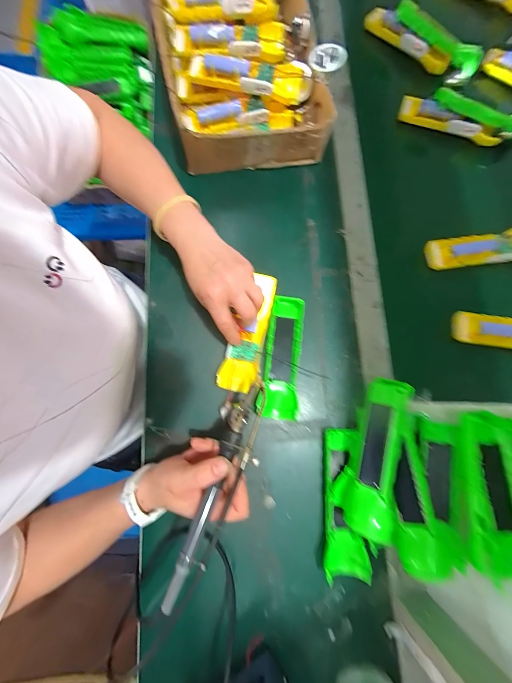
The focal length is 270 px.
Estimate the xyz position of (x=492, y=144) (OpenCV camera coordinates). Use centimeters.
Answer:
(40.1, -33.5, 46.1)

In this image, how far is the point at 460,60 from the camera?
472mm

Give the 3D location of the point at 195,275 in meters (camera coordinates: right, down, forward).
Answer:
(-0.067, -0.074, 0.303)

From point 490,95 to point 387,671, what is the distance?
0.909 m

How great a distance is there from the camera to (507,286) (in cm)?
62.1

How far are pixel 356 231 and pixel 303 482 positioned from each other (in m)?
0.369

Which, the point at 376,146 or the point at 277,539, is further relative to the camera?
the point at 376,146

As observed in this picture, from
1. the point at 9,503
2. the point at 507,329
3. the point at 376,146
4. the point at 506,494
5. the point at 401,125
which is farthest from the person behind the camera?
the point at 376,146

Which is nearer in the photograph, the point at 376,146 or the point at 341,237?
the point at 341,237

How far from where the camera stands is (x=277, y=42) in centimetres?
41.8

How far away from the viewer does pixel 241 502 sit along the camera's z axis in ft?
0.861

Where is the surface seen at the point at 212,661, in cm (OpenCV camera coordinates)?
(-4.8, 35.7, 30.3)

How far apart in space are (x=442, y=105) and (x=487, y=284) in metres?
0.408

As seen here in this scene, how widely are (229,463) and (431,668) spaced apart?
0.282 m

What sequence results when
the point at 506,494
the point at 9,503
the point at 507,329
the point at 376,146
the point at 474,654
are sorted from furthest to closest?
the point at 376,146
the point at 507,329
the point at 506,494
the point at 474,654
the point at 9,503

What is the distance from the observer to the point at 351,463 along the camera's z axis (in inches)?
13.08

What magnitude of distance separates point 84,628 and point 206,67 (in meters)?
1.034

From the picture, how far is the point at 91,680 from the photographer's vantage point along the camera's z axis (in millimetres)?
453

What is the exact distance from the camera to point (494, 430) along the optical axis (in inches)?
11.87

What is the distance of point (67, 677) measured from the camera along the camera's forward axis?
1.516 feet

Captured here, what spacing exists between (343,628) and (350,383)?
286 mm

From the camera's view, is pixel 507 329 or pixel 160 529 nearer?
pixel 160 529

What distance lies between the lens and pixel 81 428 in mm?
257
